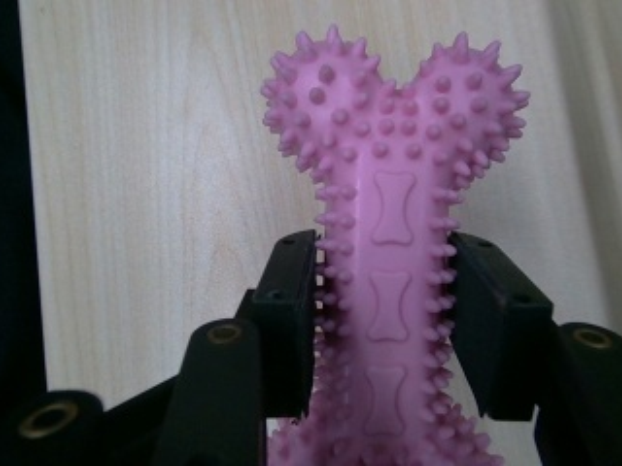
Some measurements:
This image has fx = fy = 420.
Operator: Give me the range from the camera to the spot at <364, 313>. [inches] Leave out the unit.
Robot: 3.0
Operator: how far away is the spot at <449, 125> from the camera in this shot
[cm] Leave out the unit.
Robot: 7.7
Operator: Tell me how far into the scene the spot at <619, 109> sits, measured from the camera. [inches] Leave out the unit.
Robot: 5.7
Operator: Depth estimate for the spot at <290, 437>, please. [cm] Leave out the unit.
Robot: 8.4
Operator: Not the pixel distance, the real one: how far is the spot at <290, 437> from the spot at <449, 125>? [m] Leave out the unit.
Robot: 0.068
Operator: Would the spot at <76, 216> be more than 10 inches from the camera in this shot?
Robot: No.
